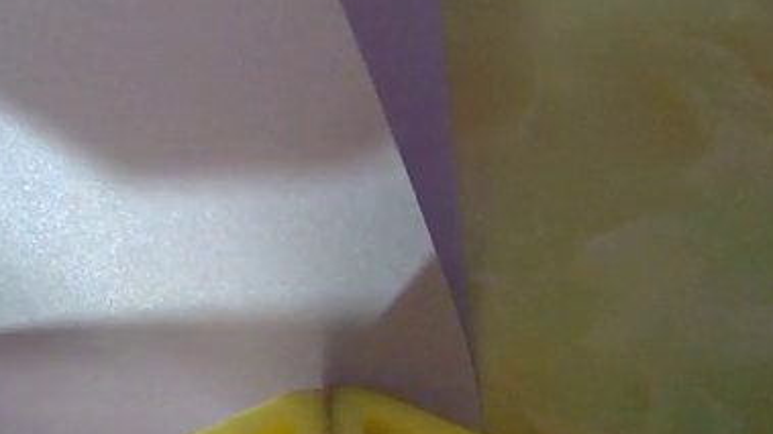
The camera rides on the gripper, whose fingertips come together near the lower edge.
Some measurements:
[request] Does the paper seen at 66,33 lie closer than 0.11 metres to the tips of the claw? Return a boolean.
[reply] True
